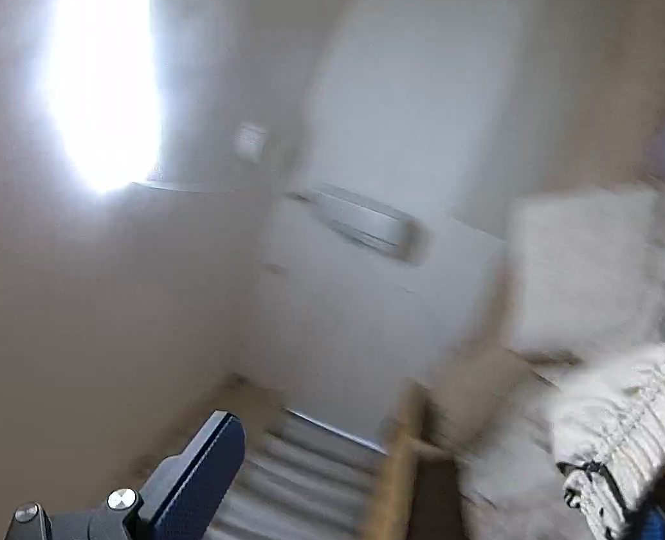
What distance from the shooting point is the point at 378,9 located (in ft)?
3.719

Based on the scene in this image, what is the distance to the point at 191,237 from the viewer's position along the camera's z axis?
960mm

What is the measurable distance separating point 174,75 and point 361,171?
699mm

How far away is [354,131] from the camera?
1.216 meters

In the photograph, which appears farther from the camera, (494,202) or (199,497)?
(494,202)

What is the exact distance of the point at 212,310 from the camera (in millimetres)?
1184

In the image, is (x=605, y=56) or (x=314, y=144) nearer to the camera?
(x=605, y=56)

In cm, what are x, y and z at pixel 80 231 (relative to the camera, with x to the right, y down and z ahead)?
(-46.2, -7.8, 60.8)

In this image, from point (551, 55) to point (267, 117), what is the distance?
90.2 centimetres

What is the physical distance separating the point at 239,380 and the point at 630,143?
1.507 metres

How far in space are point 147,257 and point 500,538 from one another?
0.937 metres

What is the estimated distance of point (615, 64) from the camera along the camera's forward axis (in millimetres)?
753

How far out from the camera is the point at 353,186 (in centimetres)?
124.3

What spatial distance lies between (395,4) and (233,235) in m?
0.934

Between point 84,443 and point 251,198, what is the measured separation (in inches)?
32.11

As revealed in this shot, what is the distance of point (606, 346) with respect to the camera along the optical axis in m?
0.602

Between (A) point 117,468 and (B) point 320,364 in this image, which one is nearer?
(A) point 117,468

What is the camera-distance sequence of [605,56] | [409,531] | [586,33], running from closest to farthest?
[409,531] → [605,56] → [586,33]

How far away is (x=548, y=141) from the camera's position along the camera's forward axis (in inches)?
40.94

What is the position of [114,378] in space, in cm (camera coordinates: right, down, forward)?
(-52.4, 23.8, 80.5)

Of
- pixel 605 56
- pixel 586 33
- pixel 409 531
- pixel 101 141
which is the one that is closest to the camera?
pixel 101 141

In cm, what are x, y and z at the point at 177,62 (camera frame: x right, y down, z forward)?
(-31.8, -40.4, 65.6)

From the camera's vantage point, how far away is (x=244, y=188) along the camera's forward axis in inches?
43.54
